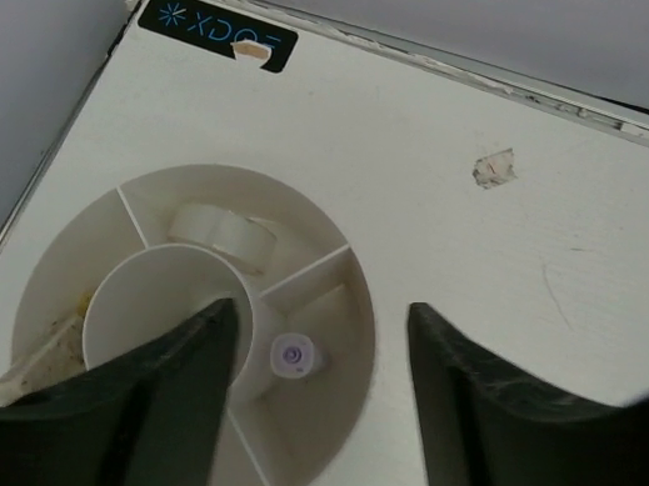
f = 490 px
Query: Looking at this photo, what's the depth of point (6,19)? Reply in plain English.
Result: Relative to the camera, point (6,19) sits at a depth of 30.8cm.
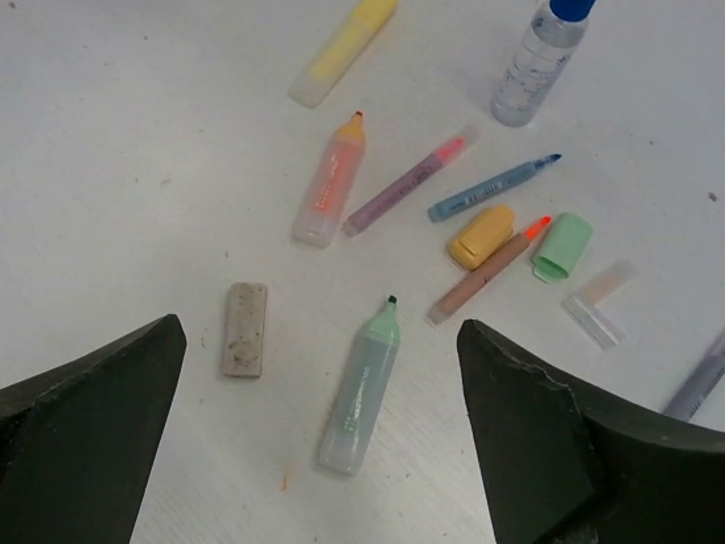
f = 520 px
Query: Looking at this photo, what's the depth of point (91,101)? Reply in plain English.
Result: Relative to the camera, point (91,101) sits at a depth of 35.0cm.
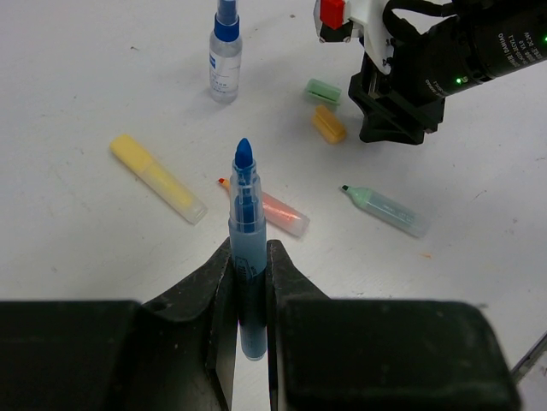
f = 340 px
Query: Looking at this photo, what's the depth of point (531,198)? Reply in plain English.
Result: Relative to the camera, point (531,198) sits at a depth of 41.1cm.
